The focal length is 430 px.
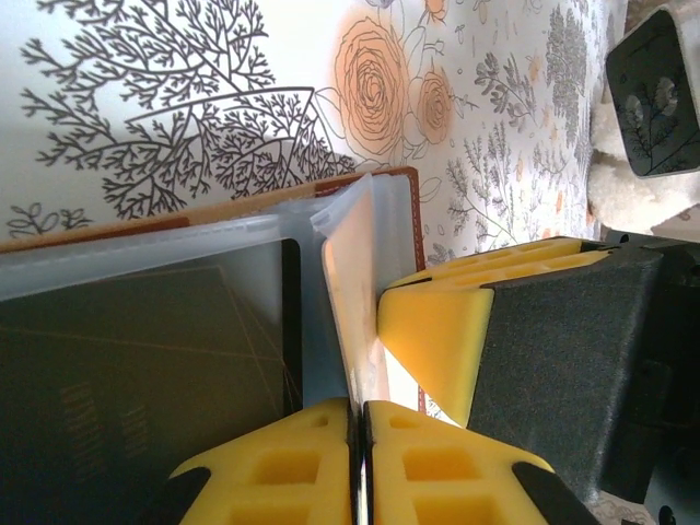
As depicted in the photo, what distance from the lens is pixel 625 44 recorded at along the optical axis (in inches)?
5.00

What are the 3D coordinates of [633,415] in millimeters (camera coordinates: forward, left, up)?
(98, -65, -35)

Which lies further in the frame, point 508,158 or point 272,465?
point 508,158

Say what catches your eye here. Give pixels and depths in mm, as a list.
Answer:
- dark card (142, 361): 58 mm

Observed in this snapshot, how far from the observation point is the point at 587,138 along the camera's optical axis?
451 mm

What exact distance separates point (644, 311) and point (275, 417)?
82mm

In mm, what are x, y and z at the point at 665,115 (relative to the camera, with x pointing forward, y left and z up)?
(120, -89, 42)

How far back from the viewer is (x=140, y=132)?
7.5 cm

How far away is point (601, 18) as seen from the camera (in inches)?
16.96

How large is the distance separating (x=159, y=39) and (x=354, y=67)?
0.060 m

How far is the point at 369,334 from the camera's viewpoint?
11.6 cm

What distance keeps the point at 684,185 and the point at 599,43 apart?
0.173 meters

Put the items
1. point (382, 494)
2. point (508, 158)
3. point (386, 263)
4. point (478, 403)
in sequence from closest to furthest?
1. point (382, 494)
2. point (478, 403)
3. point (386, 263)
4. point (508, 158)

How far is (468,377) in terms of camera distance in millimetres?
102

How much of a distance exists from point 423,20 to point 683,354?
129 mm

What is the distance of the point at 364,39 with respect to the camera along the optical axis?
0.405 ft

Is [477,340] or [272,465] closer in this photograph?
[272,465]

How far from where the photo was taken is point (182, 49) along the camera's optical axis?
0.261 ft
